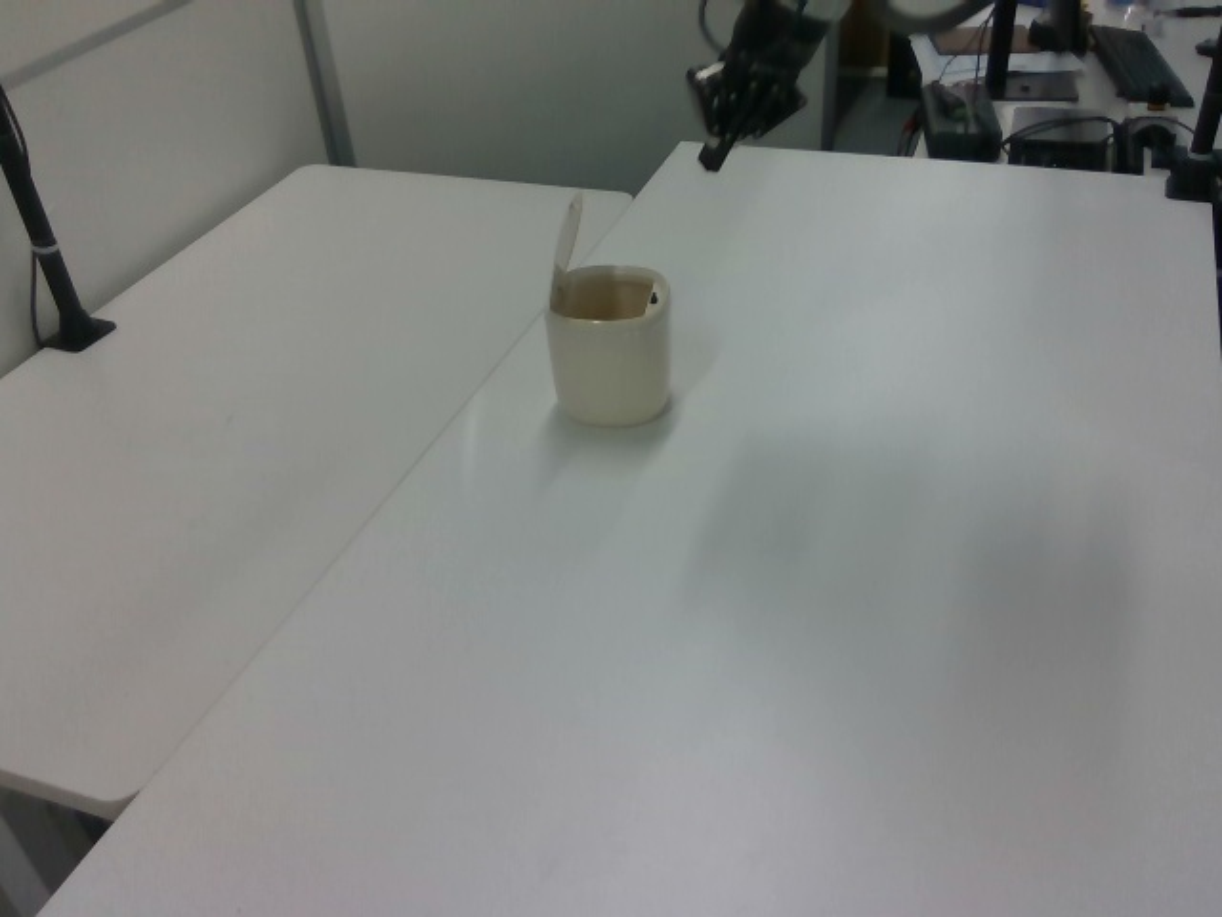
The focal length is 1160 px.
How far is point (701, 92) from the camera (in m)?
1.01
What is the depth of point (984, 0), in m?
0.83
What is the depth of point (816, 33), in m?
0.98
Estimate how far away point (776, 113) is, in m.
1.07
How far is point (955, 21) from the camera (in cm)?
85.2
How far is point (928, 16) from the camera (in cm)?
84.8
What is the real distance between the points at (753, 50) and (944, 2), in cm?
20.0
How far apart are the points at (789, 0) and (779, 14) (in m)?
0.01
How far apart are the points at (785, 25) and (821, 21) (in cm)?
3.5
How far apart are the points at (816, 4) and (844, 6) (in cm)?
3.0
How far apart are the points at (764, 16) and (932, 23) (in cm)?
16.8
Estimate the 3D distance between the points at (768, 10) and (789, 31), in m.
0.03
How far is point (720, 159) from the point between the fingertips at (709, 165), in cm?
1.8
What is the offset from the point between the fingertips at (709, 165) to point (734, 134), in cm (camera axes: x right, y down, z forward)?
2.0, -2.1, -3.0
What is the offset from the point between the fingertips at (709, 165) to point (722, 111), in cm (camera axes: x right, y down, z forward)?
0.9, -4.0, -3.6
